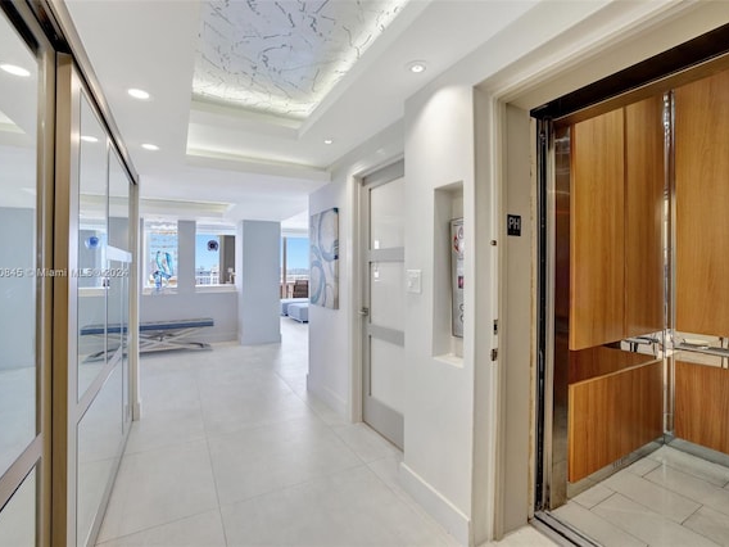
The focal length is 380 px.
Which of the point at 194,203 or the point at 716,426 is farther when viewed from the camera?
the point at 194,203

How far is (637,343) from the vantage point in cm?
258

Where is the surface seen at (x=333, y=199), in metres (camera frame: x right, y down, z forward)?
(-0.31, -0.73, 3.75)

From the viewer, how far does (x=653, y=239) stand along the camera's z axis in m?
2.57

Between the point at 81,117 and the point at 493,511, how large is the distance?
8.41 ft

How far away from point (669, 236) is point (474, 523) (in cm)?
234

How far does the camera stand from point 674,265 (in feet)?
8.61

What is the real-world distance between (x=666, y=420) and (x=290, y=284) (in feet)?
35.7

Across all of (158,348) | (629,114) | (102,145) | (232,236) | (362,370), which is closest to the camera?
(102,145)

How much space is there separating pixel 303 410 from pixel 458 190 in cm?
262

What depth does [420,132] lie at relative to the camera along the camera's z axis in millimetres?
2146

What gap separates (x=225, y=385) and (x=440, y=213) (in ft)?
11.6

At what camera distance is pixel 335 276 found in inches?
142

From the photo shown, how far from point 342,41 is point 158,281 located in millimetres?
6594

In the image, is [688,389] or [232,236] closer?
[688,389]

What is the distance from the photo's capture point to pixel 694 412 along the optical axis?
8.45ft

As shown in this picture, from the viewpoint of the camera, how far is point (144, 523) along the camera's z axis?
2051 millimetres

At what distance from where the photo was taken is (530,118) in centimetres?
193

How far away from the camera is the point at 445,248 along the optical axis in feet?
6.91

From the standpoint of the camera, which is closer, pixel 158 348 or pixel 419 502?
pixel 419 502

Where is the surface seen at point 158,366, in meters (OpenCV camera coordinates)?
(-2.84, 1.28, 5.31)

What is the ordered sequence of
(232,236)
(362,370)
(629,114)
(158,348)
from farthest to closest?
(232,236) → (158,348) → (362,370) → (629,114)

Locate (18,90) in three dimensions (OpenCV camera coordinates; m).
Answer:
(-1.05, -0.55, 1.18)
